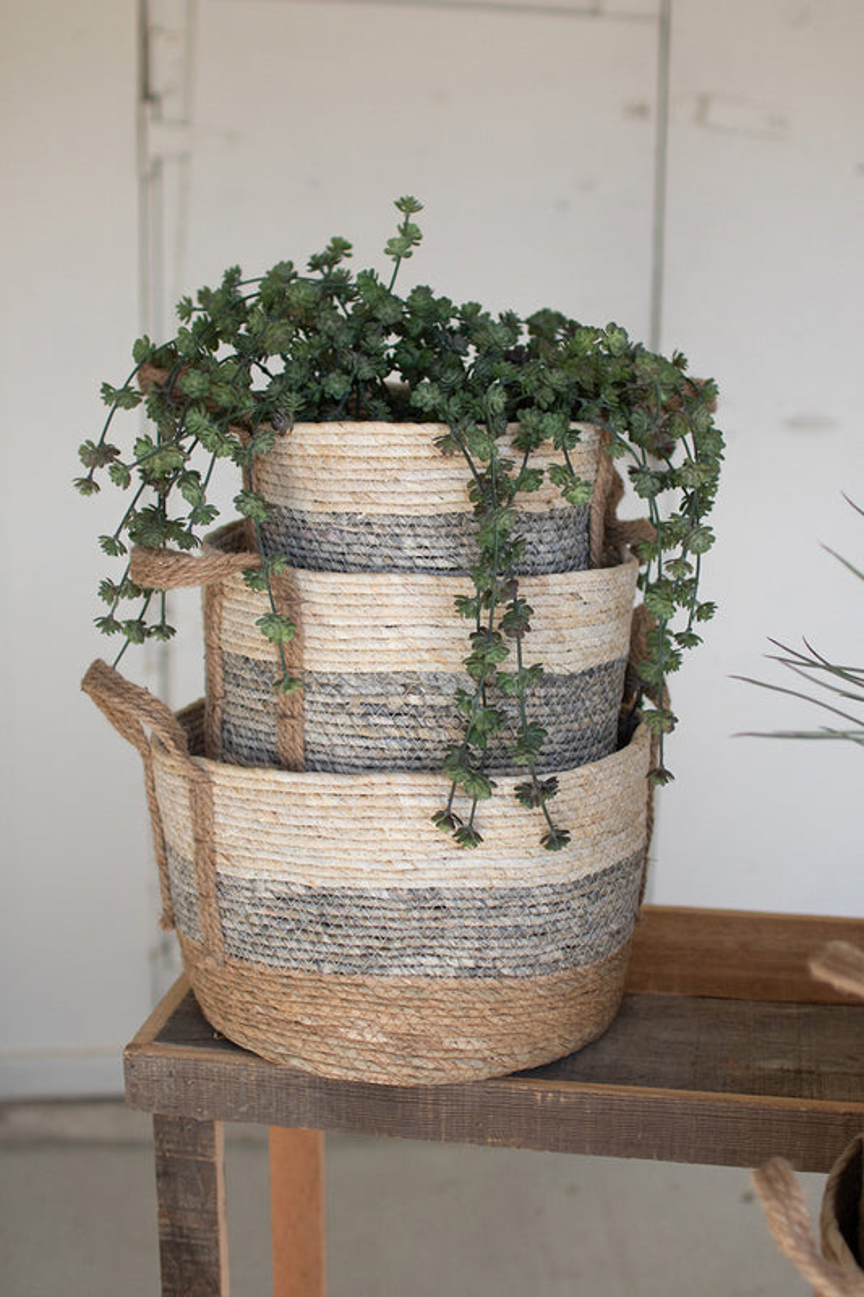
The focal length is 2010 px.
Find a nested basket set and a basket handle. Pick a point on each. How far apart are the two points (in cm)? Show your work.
Nested basket set: at (367, 777), depth ≈ 141.1 cm
Basket handle: at (185, 568), depth ≈ 138.0 cm
Offset across the image ≈ 19.1 cm
Depth offset = 141.1 − 138.0 = 3.1 cm
Straight-line distance = √(offset across the image² + depth offset²) = √(19.1² + 3.1²) = 19.3 cm
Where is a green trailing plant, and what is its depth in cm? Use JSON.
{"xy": [475, 407], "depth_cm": 137.3}
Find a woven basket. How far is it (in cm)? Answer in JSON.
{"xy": [389, 905], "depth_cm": 143.1}
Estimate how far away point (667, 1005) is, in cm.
164.0
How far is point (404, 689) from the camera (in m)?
1.427
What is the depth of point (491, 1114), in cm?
147.1
